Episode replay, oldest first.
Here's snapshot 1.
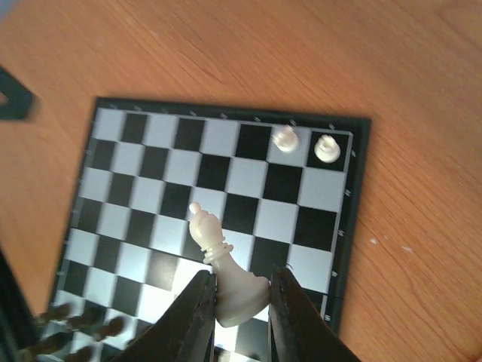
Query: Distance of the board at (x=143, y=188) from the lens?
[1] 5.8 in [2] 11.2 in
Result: 2
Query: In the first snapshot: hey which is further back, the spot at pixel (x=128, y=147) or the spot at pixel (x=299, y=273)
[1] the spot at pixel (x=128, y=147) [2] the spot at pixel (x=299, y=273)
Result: 1
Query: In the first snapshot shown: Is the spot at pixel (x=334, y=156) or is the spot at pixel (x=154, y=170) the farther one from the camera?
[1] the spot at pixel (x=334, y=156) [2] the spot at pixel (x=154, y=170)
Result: 2
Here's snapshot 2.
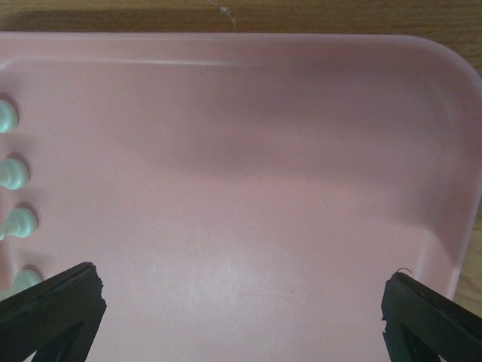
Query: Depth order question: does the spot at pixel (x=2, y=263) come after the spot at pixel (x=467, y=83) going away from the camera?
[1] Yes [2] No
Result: 1
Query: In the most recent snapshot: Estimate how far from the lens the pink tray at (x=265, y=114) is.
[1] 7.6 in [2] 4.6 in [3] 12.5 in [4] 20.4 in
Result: 2
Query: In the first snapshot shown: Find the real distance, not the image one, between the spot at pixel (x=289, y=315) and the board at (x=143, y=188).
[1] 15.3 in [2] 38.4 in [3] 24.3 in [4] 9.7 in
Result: 4
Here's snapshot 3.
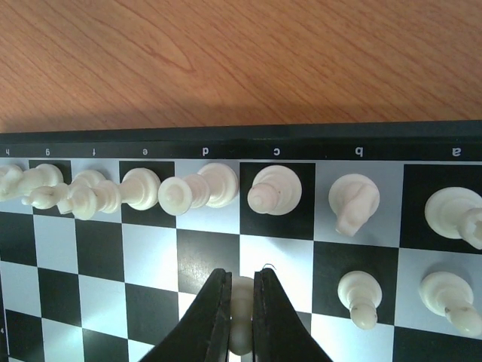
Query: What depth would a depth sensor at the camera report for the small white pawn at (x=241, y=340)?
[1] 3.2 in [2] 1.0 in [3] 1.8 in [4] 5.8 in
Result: 1
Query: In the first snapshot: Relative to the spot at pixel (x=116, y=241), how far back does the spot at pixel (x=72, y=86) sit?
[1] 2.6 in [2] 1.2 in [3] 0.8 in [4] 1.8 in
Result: 1
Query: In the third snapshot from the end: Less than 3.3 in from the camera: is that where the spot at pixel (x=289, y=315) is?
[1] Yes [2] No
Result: 1
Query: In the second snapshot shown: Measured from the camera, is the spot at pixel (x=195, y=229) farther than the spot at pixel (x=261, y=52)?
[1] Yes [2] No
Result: 1
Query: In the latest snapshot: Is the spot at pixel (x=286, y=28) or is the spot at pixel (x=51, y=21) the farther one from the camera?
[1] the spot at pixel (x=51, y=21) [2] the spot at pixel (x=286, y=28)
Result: 1
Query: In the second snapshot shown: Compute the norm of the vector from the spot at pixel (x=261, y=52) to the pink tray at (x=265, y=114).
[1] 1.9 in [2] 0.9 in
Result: 2
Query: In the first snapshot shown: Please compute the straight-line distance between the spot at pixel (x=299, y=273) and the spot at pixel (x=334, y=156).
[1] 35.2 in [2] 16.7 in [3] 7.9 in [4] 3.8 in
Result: 4
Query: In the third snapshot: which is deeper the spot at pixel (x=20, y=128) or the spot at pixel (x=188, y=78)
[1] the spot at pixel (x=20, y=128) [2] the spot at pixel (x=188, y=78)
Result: 1
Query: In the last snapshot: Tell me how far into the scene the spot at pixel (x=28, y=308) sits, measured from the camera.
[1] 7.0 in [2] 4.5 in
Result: 1
